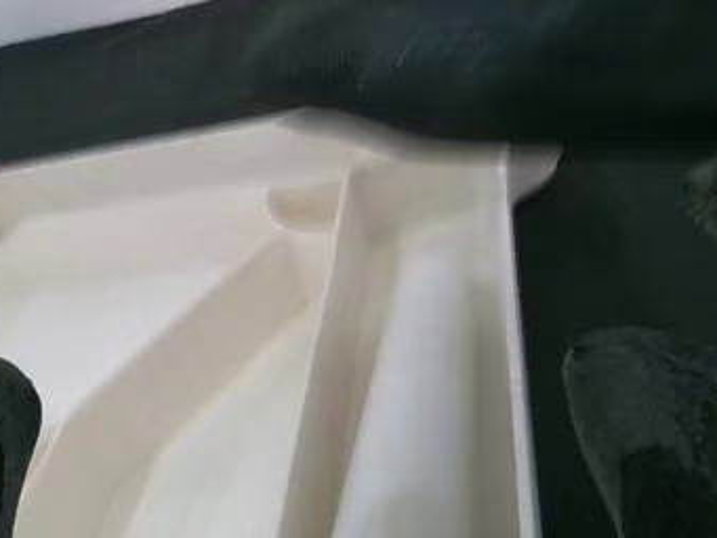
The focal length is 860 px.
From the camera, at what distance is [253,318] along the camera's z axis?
253 millimetres

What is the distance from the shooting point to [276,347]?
0.799ft

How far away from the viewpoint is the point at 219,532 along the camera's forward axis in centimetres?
19.1

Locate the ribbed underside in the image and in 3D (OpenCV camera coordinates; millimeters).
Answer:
[196, 412], at (-43, 39, 225)

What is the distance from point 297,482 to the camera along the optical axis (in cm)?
19.3

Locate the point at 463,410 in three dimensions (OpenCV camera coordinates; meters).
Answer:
(0.022, 0.031, 0.190)

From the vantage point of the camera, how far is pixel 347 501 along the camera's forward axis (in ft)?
0.605

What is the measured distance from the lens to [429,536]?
0.165 m

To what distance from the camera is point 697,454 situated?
0.251ft

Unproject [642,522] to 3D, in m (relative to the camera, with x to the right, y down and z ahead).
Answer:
(0.027, 0.024, 0.085)

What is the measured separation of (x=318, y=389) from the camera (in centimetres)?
21.6
